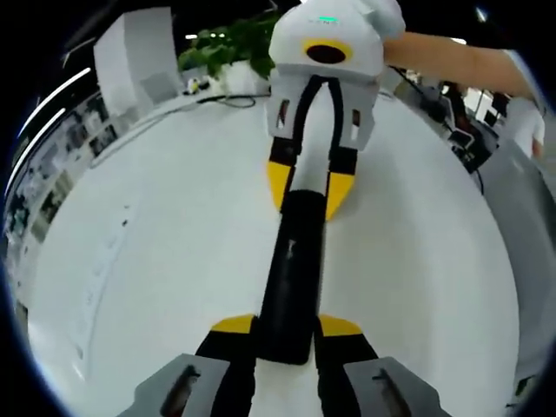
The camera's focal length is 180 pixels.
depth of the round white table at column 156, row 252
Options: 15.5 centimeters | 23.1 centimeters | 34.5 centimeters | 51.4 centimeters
15.5 centimeters
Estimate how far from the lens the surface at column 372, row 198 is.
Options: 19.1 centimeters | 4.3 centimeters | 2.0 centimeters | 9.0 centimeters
19.1 centimeters
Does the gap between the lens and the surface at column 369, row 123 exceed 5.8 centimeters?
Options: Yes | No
Yes
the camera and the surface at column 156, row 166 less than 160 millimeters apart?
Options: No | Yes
No
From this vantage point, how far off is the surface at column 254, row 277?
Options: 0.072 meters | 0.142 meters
0.142 meters
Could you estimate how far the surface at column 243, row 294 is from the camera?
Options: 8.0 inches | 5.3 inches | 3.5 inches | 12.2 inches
5.3 inches
